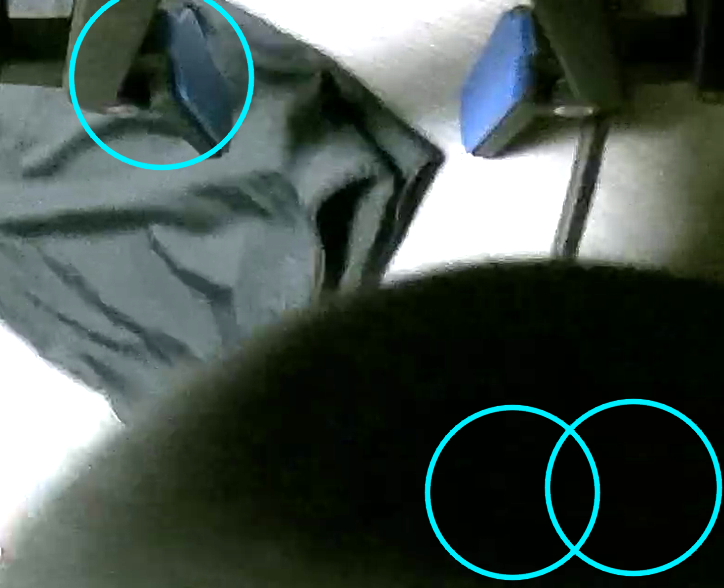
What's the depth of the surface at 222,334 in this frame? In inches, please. 8.2 inches
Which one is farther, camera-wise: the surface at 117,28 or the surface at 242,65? the surface at 242,65
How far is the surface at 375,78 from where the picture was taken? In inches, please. 6.3 inches
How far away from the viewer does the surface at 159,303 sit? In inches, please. 8.6 inches
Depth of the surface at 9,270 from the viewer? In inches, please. 11.4 inches
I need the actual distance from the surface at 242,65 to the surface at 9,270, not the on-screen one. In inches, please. 7.3 inches
